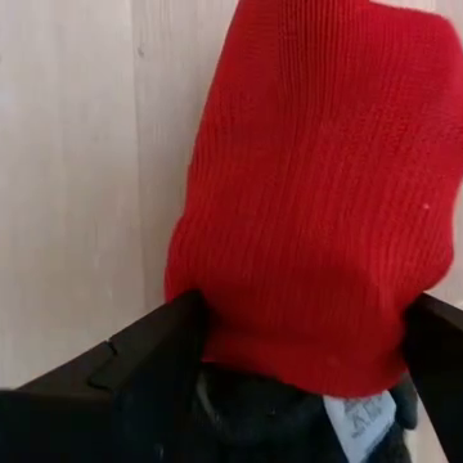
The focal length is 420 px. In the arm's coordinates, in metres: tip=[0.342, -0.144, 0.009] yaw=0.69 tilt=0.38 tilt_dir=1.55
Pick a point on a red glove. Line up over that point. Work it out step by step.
Red glove: pixel (327, 193)
Where the gripper would land: (298, 304)
Error right in the image: about -0.003 m
Error up in the image: about 0.029 m
Image right, in the arm's axes = (cos(yaw), sin(yaw)) = (cos(0.69), sin(0.69)) = (0.771, 0.637)
Image up, in the arm's axes = (-sin(yaw), cos(yaw)) = (-0.637, 0.771)
Move = error right * image right + error up * image up = -0.003 * (0.771, 0.637) + 0.029 * (-0.637, 0.771) = (-0.021, 0.020) m
Target = tip + move = (0.342, -0.144) + (-0.021, 0.020) = (0.321, -0.124) m
Distance to move = sqrt((-0.021)^2 + 0.020^2) = 0.029 m
Already lined up (within 0.02 m)? 0.029 >= 0.02, so no
